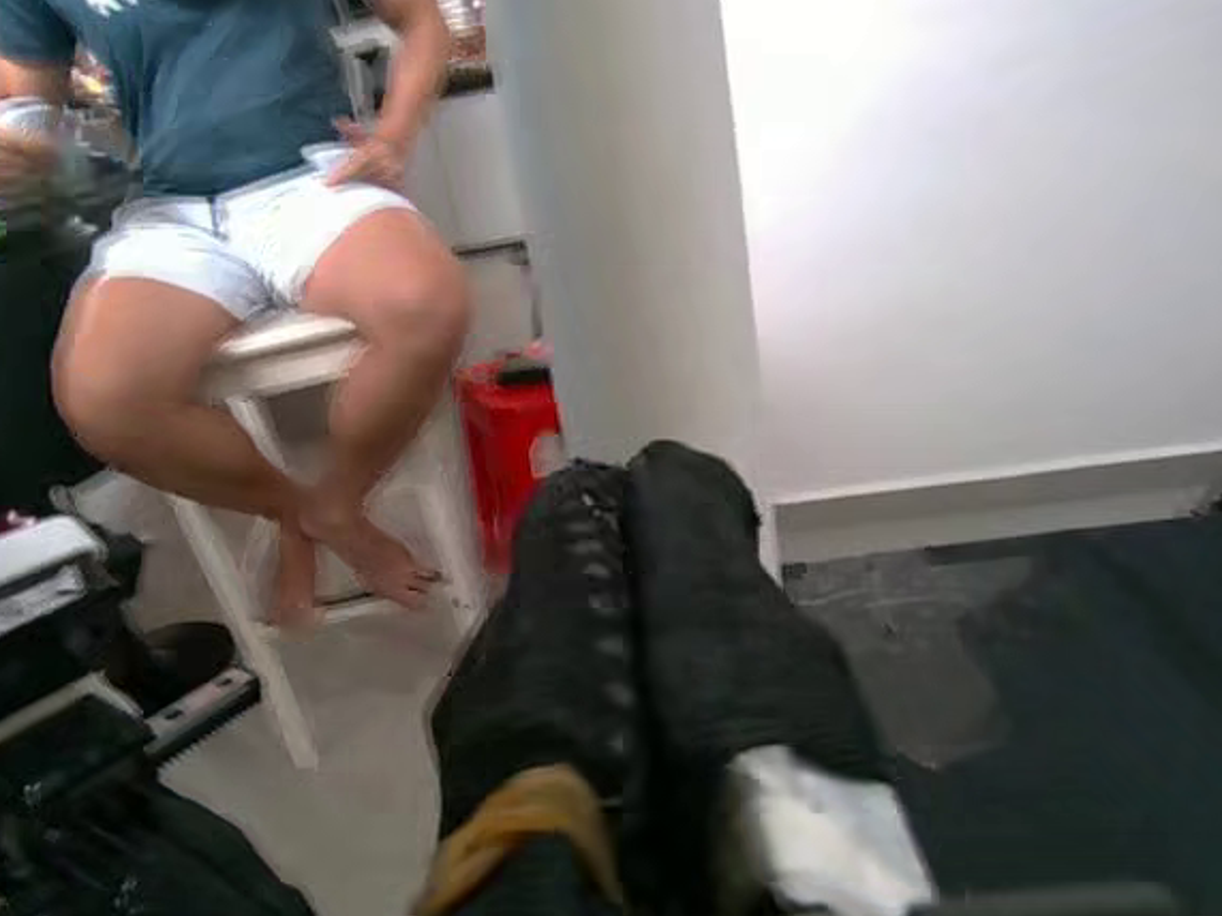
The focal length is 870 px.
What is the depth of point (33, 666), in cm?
24.0
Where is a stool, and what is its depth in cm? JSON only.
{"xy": [281, 354], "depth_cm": 102.1}
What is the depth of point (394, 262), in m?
0.956
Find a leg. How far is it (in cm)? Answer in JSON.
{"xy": [390, 275], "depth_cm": 95.3}
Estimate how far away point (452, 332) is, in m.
0.980
